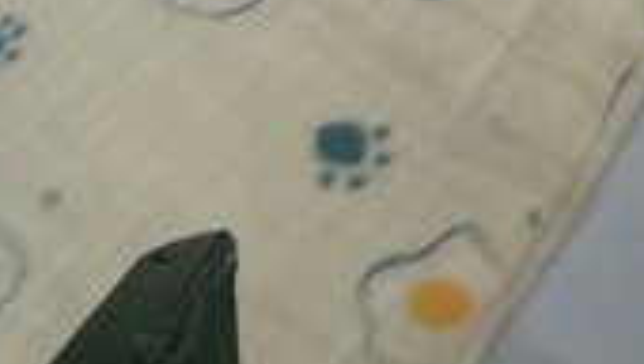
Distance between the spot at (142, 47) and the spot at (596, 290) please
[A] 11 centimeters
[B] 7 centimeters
[A] 11 centimeters
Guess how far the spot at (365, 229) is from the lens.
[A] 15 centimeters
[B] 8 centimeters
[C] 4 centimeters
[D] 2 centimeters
[A] 15 centimeters
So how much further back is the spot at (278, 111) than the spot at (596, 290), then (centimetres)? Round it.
3 centimeters
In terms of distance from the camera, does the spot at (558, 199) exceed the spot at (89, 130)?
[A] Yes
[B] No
[B] No
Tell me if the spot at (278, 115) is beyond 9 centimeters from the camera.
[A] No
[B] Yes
[B] Yes
